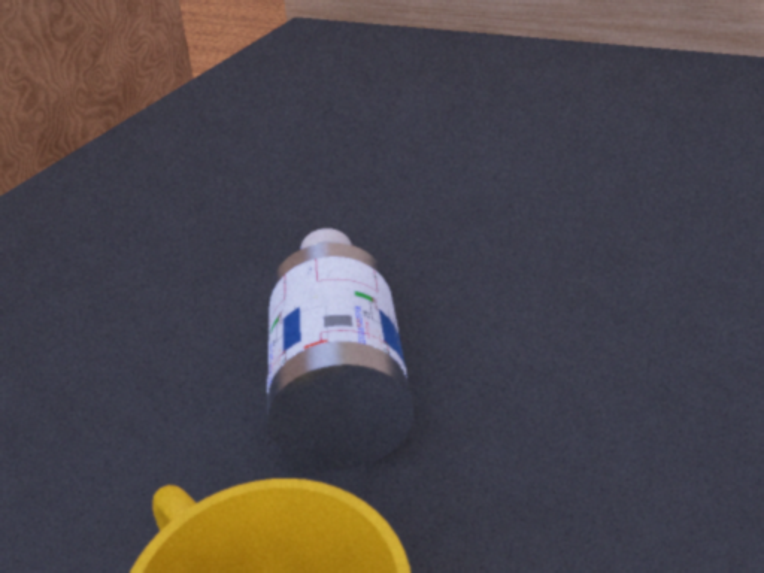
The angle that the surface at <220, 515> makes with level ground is 86°.
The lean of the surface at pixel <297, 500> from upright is 3°.
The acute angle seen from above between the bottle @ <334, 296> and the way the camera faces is 4°.
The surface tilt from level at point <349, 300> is 17°.
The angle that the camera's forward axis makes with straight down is 55°.
